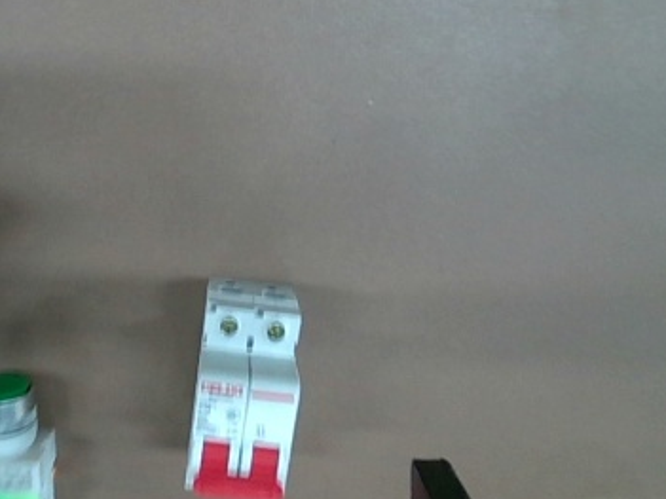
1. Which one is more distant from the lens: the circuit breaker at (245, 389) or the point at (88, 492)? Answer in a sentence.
The point at (88, 492), it's more distant.
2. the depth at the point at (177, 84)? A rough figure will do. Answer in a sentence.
It's about 29 cm away.
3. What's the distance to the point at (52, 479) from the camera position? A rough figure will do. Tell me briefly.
Roughly 31 cm.
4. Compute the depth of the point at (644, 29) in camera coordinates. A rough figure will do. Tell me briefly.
About 31 cm from the camera.
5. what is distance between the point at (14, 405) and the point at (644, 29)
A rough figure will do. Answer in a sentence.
It comes to 30 cm.
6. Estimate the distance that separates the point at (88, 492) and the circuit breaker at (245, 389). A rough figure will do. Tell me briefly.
~13 cm
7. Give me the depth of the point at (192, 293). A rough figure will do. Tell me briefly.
Roughly 31 cm.
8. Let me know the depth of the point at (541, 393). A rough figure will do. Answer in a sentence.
It's 35 cm away.
